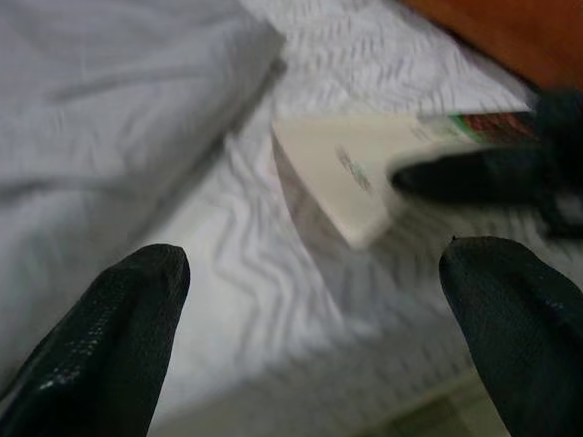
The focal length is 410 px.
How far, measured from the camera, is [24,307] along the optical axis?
7.95 inches

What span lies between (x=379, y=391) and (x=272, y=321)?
146mm

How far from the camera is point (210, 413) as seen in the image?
0.241m

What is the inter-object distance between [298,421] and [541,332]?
28.2cm

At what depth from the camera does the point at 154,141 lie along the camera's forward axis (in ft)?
0.904

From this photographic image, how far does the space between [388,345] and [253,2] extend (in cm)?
54.7

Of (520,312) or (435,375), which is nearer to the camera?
(520,312)

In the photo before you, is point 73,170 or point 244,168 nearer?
point 73,170

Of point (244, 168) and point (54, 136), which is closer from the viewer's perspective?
point (54, 136)

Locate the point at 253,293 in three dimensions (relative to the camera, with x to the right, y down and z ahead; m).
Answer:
(-0.027, 0.051, 0.269)

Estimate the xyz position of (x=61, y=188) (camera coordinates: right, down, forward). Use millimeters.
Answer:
(-140, -18, 239)

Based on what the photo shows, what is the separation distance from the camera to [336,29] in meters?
0.539

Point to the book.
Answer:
[351,173]

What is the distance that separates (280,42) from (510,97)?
0.254m

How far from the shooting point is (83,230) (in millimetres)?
232

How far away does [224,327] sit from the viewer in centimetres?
25.5

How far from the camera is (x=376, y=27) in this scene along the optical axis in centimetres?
53.9

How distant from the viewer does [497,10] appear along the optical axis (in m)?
0.418
